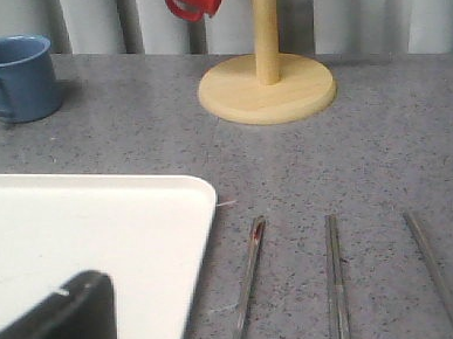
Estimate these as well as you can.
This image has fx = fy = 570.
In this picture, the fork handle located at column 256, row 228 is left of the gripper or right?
left

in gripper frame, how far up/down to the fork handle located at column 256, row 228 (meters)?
0.141 meters down

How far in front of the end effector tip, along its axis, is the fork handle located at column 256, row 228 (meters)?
0.295 meters

